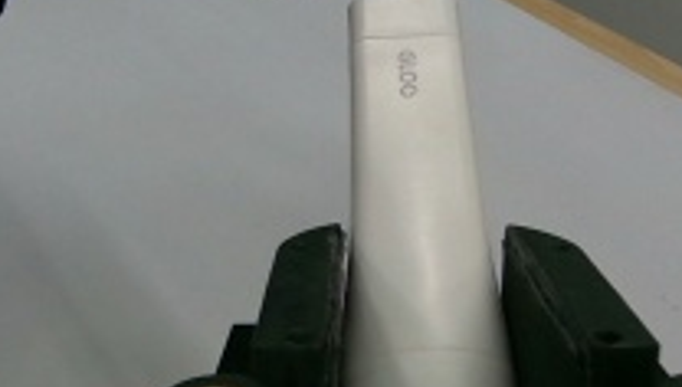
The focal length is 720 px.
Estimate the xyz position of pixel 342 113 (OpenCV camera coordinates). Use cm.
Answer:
(0.1, -3.9, 35.6)

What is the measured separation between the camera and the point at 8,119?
312 millimetres

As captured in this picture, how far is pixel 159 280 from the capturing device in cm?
24.5

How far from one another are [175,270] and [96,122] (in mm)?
103

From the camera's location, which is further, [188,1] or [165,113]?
[188,1]

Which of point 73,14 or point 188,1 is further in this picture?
point 188,1

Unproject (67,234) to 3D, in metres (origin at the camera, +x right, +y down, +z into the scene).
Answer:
(-0.098, 0.015, 0.257)

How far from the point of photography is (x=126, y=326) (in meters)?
0.225

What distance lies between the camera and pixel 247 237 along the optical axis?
26.9 centimetres

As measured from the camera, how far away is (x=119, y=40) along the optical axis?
0.387 m

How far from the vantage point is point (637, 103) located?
410 millimetres

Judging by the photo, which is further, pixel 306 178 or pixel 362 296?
pixel 306 178

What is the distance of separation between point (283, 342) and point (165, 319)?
0.176 metres

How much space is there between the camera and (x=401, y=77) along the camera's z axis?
0.102 meters

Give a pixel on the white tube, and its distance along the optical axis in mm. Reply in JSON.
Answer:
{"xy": [431, 273], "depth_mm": 82}

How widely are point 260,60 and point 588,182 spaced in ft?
0.597

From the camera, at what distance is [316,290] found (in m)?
0.075

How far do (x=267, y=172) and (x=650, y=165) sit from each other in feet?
0.634
